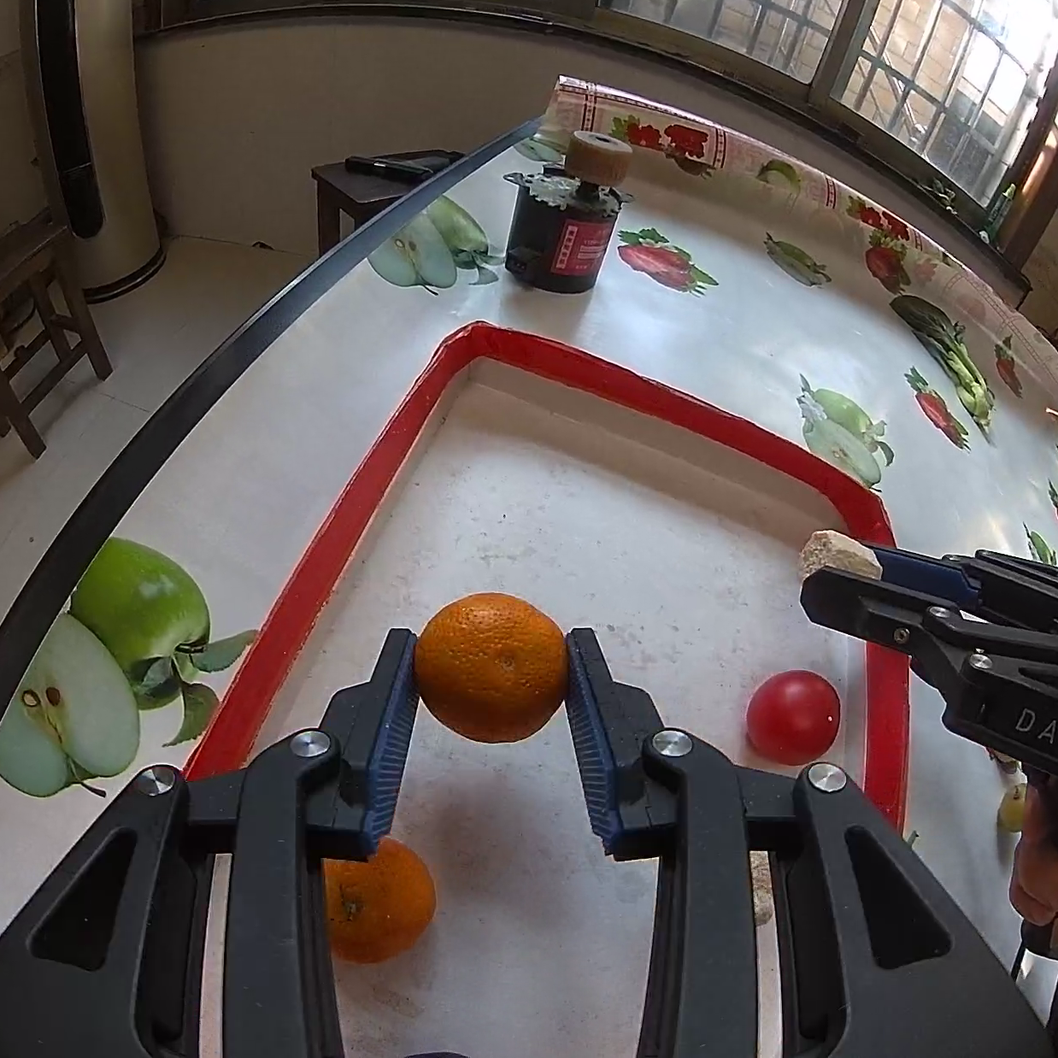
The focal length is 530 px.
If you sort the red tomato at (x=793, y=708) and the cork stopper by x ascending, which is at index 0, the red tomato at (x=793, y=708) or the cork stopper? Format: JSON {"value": "the cork stopper"}
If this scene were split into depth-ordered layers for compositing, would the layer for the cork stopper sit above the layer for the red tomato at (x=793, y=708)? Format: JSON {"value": "no"}
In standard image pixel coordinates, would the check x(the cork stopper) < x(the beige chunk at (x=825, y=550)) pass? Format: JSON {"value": "yes"}
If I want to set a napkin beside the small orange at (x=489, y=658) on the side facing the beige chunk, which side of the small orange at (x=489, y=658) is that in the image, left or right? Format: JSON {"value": "right"}
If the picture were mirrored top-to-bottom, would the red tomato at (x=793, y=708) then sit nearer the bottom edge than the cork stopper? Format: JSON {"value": "no"}
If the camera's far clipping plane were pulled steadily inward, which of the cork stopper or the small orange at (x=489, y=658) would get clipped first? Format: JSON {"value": "the cork stopper"}
